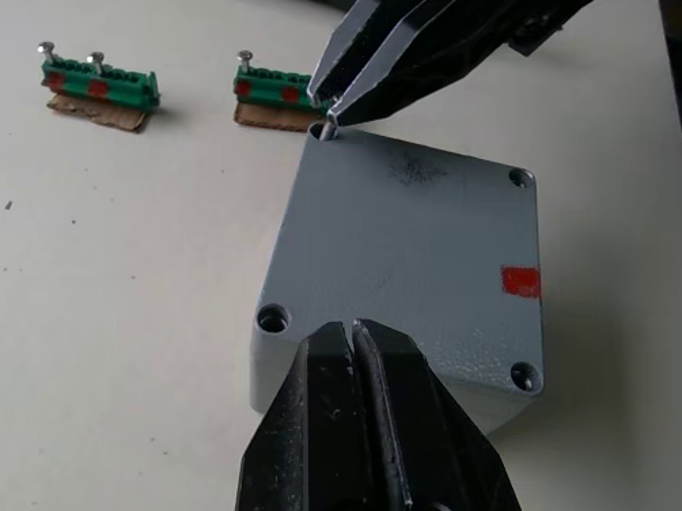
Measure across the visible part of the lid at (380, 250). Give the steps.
Physical size ~ 7.0 cm
Edges: (282, 227), (539, 289)
Apparent size = sqrt((539 - 282)**2 + (289 - 227)**2) = 264 px
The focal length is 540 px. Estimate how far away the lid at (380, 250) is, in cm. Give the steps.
Distance = focal length * physical size / apparent size = 540 * 7.0 / 264 = 14.3 cm
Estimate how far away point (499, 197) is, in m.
0.157
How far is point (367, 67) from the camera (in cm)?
14.8
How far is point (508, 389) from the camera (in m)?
0.127
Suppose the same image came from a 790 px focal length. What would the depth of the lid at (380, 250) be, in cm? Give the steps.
Distance = focal length * physical size / apparent size = 790 * 7.0 / 264 = 20.9 cm
